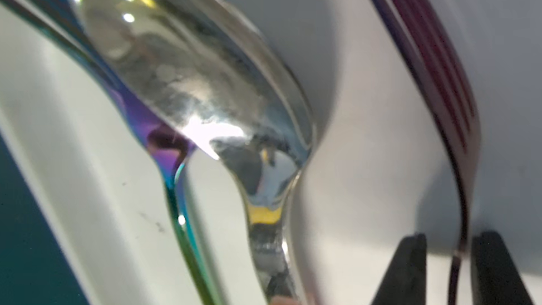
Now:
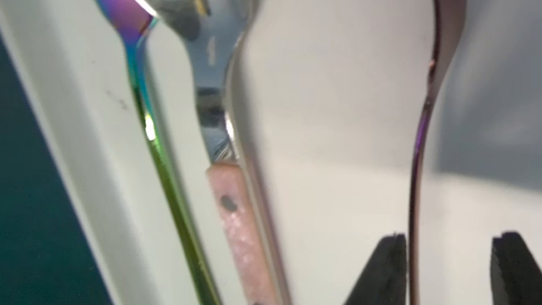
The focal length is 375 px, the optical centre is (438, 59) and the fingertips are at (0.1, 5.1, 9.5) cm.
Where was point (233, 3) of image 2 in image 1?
[297, 148]
